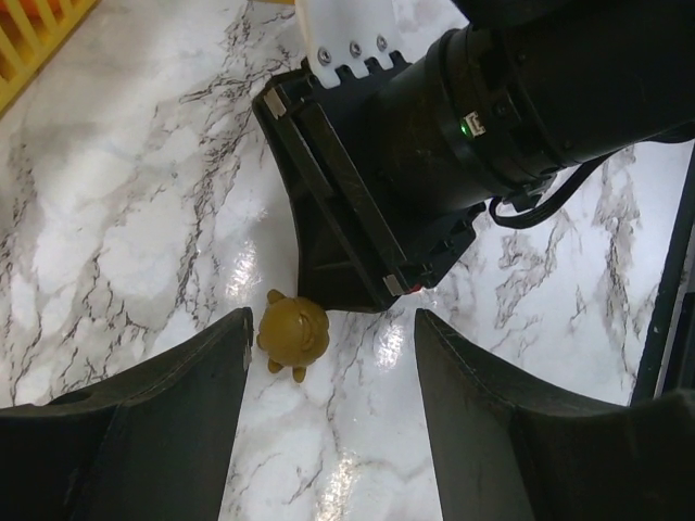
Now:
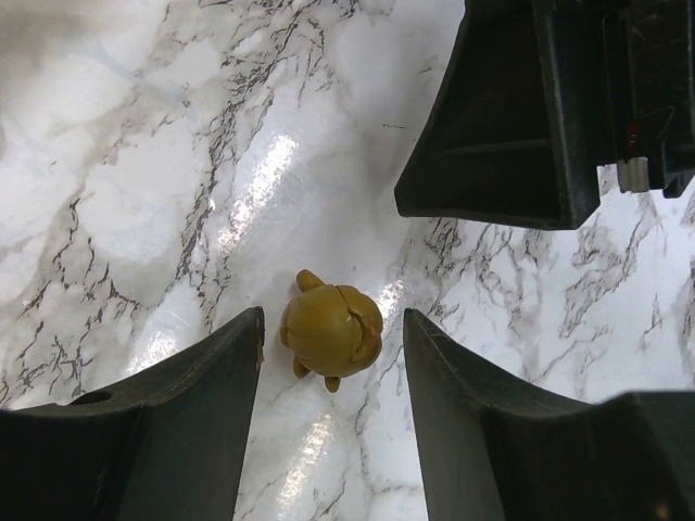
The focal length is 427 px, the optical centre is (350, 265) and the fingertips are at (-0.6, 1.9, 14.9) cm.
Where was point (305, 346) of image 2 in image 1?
[274, 345]
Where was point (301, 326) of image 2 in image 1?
[268, 330]
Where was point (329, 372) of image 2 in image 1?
[291, 363]
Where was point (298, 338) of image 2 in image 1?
[268, 339]
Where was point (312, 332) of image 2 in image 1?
[276, 333]
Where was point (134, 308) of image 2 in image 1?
[144, 332]
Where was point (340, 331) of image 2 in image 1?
[294, 329]
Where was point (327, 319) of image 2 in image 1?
[286, 321]
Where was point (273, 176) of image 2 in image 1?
[243, 222]
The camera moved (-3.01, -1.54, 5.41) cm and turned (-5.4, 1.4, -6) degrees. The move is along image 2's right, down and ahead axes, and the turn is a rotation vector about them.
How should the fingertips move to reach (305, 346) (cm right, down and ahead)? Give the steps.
Match in image 1: (274, 345)
Lens distortion: small
Without the rotation = (274, 345) rotated by (5.4, -1.4, 6) degrees = (258, 295)
Disparity in y = 295 − 346 = -51 px
Pixels from centre = 295 − 265 = 30 px
Depth = (focal length × move down − pixels from centre × move ahead) ÷ disparity = (427 × (-1.54) − 30 × 5.41) ÷ (-51) = (-657.58 − 162.3) ÷ (-51) = -819.88 ÷ (-51) = 16.1 cm
Right of the camera = (x − centre x) × depth ÷ focal length = (305 − 350) × 16.1 ÷ 427 = -1.7 cm
Down from the camera = (y − centre y) × depth ÷ focal length = (346 − 265) × 16.1 ÷ 427 = 3.1 cm
From the fingertips = (right, down, depth) − fingertips = (-1.7, 3.1, 16.1) − (-0.6, 1.9, 14.9) = (-1.1, 1.2, 1.2) cm
Would closing now pinch that exact spot? maybe
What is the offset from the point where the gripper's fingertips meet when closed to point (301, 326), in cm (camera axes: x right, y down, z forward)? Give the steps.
Match in image 1: (268, 330)
Lens distortion: small
Without the rotation = (268, 330) rotated by (5.4, -1.4, 6) degrees = (254, 280)
Disparity in x = 254 − 301 = -47 px
Pixels from centre = 254 − 350 = -96 px
Depth = (focal length × move right − pixels from centre × move ahead) ÷ disparity = (427 × (-3.01) − (-96) × 5.41) ÷ (-47) = (-1285.27 − (-519.36)) ÷ (-47) = -765.91 ÷ (-47) = 16.3 cm
Right of the camera = (x − centre x) × depth ÷ focal length = (301 − 350) × 16.3 ÷ 427 = -1.9 cm
Down from the camera = (y − centre y) × depth ÷ focal length = (326 − 265) × 16.3 ÷ 427 = 2.3 cm
From the fingertips = (right, down, depth) − fingertips = (-1.9, 2.3, 16.3) − (-0.6, 1.9, 14.9) = (-1.3, 0.4, 1.4) cm
Would closing now pinch that exact spot? maybe
